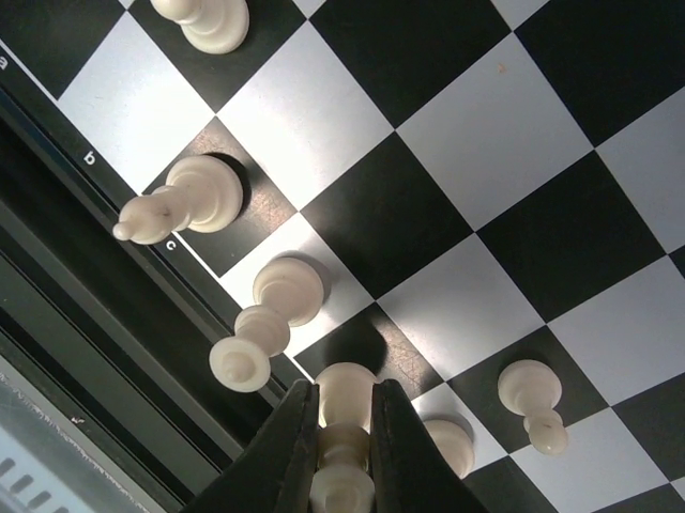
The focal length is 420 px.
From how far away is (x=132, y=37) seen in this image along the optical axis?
0.332 feet

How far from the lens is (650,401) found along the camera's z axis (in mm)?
111

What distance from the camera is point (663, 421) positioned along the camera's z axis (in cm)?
11.3

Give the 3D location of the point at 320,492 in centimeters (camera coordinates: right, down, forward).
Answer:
(-0.4, 4.5, 7.9)

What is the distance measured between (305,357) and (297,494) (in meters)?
0.062

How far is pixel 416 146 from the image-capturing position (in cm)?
9.9

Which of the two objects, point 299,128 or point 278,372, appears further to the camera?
point 278,372

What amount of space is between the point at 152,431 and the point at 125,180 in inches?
4.36

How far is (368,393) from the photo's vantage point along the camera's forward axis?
106 mm

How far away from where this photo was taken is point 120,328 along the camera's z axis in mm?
156

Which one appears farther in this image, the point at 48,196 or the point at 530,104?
the point at 48,196

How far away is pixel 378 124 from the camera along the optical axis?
99 mm

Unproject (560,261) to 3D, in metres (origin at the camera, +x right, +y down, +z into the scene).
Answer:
(0.053, 0.001, 0.103)

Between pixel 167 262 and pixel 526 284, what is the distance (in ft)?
0.322

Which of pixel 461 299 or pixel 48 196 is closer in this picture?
pixel 461 299

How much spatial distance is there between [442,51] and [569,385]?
0.303 ft

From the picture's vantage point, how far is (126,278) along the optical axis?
16.3 cm

